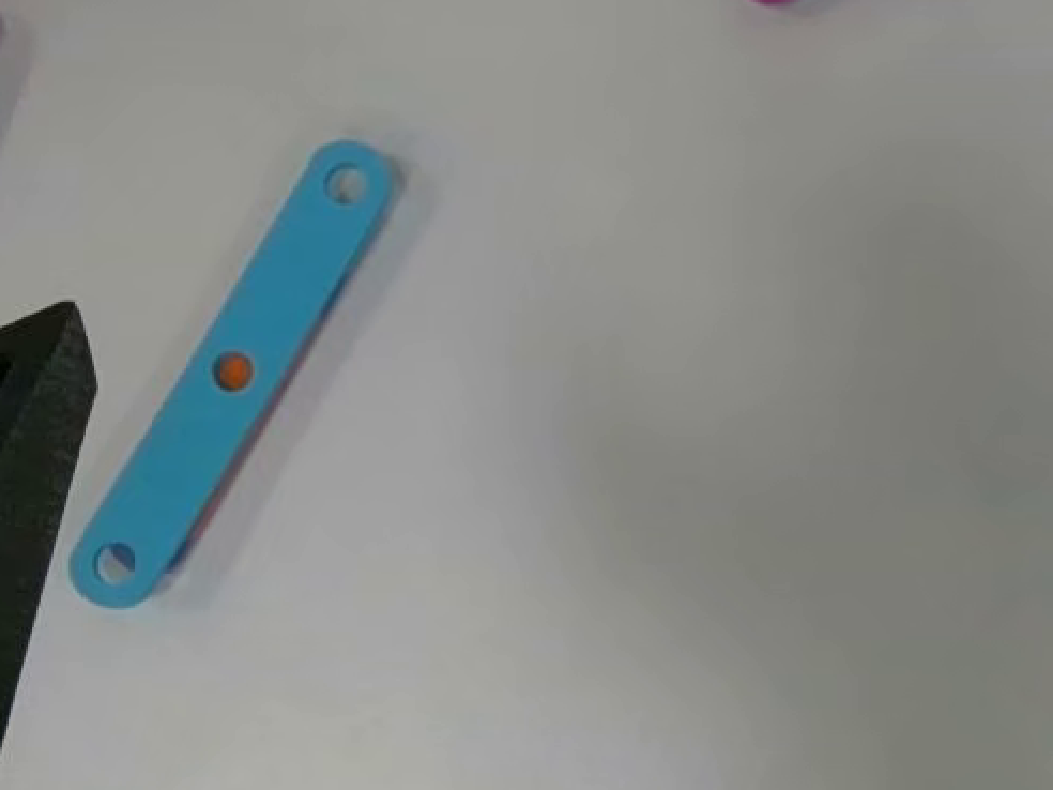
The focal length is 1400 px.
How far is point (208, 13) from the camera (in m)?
0.34
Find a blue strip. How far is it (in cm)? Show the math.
Location: (165, 487)
Edge pixels: (96, 603), (371, 151)
Size in the image = sqrt((371 - 96)^2 + (603 - 151)^2) = 529 px
Real size: about 11.9 cm
Depth = focal length * real size / size in the image = 1400 * 11.9 / 529 = 31.5 cm
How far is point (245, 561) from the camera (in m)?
0.32
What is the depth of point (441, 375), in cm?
32.5
